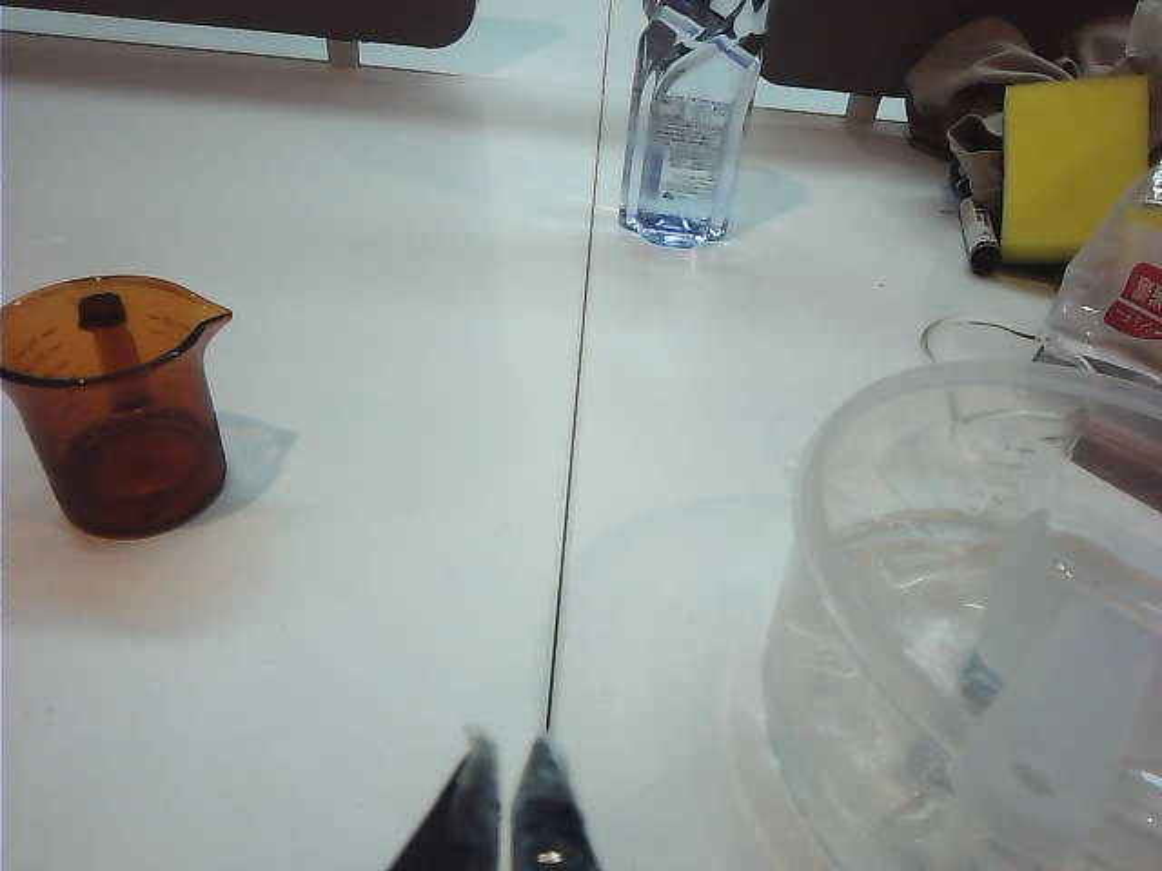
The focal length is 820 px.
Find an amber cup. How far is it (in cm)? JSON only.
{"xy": [113, 409], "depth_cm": 22.7}
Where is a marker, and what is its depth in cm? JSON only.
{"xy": [977, 227], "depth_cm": 47.4}
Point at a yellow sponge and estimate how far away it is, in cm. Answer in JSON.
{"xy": [1075, 164], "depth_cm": 44.0}
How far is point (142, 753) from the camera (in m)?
0.205
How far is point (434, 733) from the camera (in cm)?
21.6
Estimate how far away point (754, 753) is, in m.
0.219
